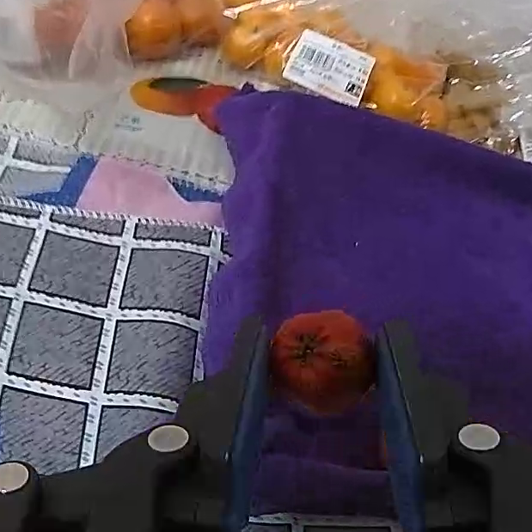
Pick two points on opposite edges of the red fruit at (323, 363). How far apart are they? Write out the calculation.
Physical size ≈ 2.3 cm
Opposite edges: (323, 311), (323, 413)
Size in pixels = 413 − 311 = 102 px
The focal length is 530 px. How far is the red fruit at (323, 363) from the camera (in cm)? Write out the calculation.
Distance = focal length × physical size / size in pixels = 530 × 2.3 / 102 = 12.0 cm
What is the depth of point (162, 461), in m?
0.07
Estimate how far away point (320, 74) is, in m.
0.34
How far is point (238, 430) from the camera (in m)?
0.08
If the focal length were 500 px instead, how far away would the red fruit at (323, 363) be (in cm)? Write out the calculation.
Distance = focal length × physical size / size in pixels = 500 × 2.3 / 102 = 11.3 cm
